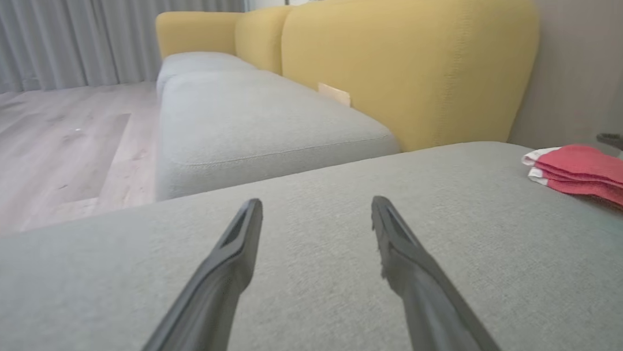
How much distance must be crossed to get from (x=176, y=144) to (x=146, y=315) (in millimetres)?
462

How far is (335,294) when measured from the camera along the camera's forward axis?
20.8 cm

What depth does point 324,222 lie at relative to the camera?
0.940 feet

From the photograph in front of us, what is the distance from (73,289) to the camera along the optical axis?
0.21 m

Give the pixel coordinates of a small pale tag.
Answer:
(334,93)

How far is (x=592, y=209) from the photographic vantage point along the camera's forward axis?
0.33 metres

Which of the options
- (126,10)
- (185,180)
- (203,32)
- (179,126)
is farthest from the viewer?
(126,10)

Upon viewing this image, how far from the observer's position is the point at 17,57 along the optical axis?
104.91 inches

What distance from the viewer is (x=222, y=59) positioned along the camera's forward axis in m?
1.97

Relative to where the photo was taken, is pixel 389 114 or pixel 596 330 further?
pixel 389 114

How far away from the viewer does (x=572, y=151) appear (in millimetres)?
390

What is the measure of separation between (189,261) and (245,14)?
8.041 ft

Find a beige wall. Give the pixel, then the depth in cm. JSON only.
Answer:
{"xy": [581, 47], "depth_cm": 62.4}

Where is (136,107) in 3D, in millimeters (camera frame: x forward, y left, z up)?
(2212, 1372, 536)

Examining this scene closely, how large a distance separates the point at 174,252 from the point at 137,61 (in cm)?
366.0

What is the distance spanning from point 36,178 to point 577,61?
1907 millimetres

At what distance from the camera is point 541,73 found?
71.0 centimetres

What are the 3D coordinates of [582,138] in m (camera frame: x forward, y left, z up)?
(0.658, -0.664, 0.091)

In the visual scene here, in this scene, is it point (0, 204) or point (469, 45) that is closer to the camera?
point (469, 45)
